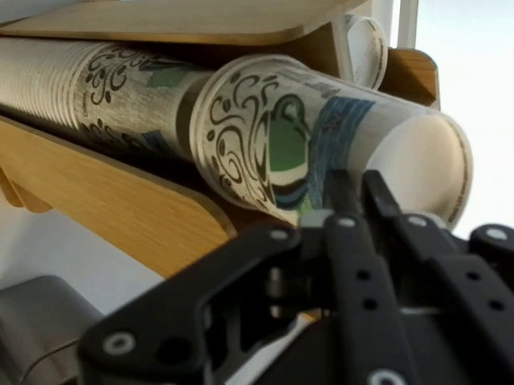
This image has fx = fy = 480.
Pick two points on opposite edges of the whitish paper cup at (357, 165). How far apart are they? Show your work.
True size ≈ 13.0 cm
Edge pixels: (195, 106), (463, 204)
Apparent size = sqrt((463 - 195)^2 + (204 - 106)^2) = 285 px
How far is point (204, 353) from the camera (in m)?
0.09
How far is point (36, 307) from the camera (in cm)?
57.7
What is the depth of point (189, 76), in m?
0.28
